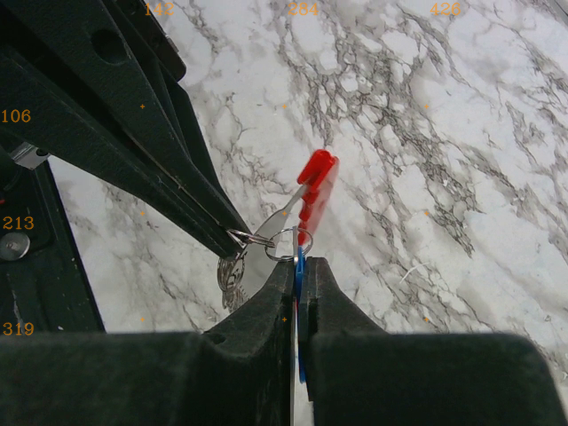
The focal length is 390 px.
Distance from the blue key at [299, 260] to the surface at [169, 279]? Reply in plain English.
11.9 inches
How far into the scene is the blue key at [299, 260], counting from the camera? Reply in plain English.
About 5.4 inches.
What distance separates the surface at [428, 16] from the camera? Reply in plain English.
Depth: 20.4 inches.
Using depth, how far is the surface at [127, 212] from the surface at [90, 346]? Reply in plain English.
Roughly 16.7 inches in a straight line.
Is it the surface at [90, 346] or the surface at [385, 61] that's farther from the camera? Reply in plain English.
The surface at [385, 61].
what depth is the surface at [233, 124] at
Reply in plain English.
Looks like 18.3 inches.
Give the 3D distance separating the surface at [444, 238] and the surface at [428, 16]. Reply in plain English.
Just about 12.6 inches.
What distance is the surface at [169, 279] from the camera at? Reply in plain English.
Somewhere near 16.1 inches.
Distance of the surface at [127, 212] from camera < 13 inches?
No.
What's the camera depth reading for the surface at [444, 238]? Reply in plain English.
16.4 inches.
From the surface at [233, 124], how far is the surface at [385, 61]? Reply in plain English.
About 8.5 inches apart.
